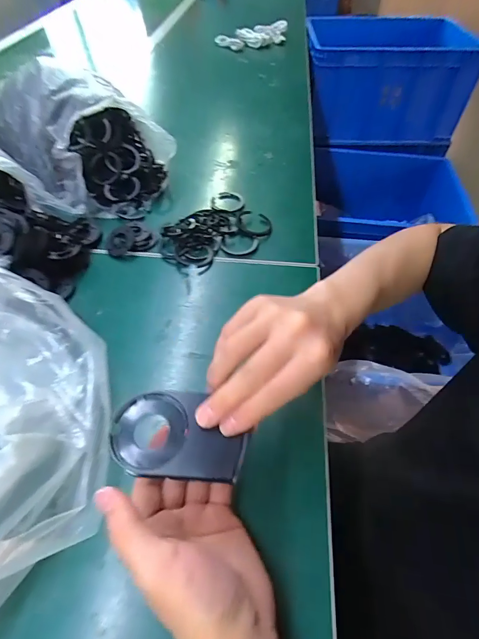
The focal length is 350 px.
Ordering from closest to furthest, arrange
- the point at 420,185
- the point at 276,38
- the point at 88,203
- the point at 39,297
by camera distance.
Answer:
the point at 39,297
the point at 88,203
the point at 276,38
the point at 420,185

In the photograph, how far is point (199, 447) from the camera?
231 millimetres

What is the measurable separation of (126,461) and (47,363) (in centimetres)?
15.8

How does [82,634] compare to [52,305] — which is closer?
[82,634]

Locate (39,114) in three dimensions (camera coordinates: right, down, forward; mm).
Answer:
(-256, -263, 444)

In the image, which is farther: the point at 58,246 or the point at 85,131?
the point at 85,131

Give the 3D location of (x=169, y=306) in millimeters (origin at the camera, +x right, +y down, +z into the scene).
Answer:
(-82, -16, 407)

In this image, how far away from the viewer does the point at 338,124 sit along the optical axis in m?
1.146

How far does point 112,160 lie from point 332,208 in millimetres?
902

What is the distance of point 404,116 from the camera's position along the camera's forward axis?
1.147 metres

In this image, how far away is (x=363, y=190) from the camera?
1.183 metres

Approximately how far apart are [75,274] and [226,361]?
279mm

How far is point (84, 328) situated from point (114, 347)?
1.52 inches

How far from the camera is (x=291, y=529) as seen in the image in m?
0.275

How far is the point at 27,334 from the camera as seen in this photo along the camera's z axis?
0.341 m

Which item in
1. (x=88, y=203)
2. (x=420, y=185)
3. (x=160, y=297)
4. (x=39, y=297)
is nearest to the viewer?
(x=39, y=297)

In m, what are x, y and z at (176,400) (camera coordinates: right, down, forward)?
(-0.045, 0.058, 0.250)

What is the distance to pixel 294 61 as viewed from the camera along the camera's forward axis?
77.7 centimetres

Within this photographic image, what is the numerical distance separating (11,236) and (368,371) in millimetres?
612

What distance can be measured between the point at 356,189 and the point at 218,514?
3.856 feet

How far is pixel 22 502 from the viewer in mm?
257

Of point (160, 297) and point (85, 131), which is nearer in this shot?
point (160, 297)

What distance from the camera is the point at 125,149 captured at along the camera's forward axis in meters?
0.529
